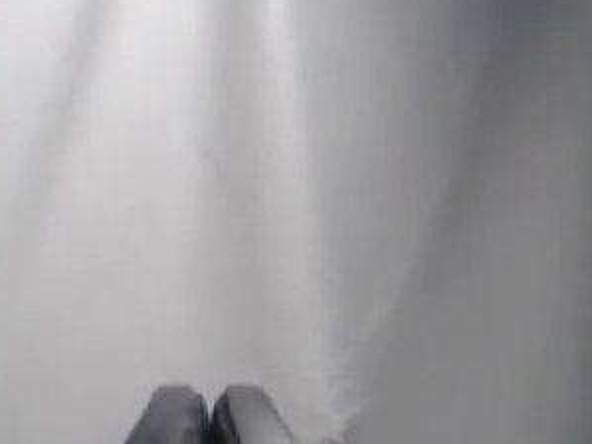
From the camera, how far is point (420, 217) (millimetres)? 964
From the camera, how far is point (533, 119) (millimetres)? 941
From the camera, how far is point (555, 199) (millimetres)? 924
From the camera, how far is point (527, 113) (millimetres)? 945
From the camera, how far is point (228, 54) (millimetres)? 943
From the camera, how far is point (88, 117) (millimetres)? 930
